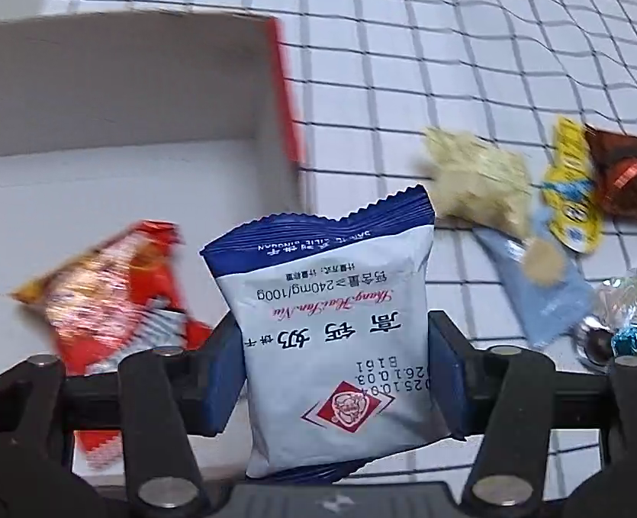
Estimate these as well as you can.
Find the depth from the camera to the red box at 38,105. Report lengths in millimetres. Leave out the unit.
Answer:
294
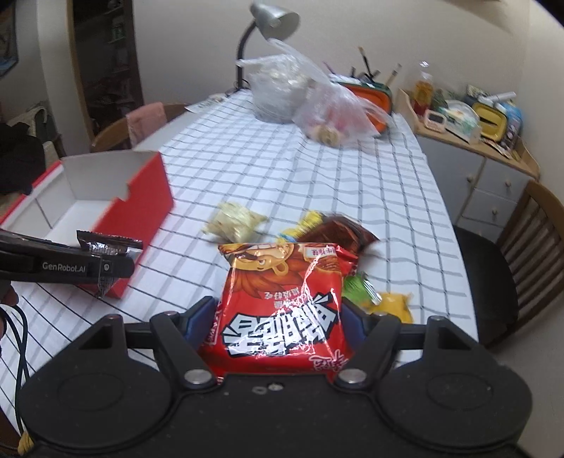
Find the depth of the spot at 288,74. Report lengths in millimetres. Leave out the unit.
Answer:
639
